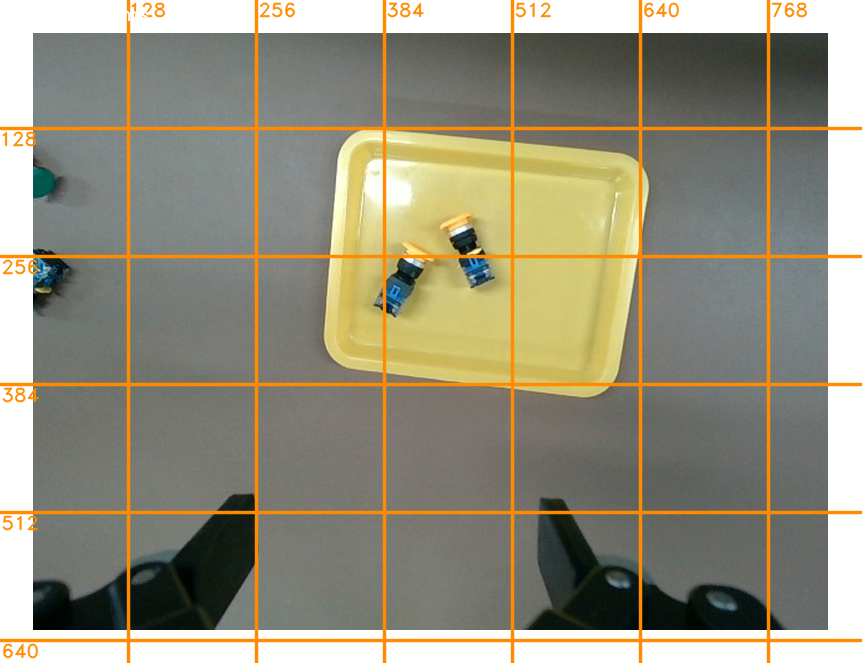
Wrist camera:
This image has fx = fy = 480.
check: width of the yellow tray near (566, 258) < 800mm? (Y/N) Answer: Y.
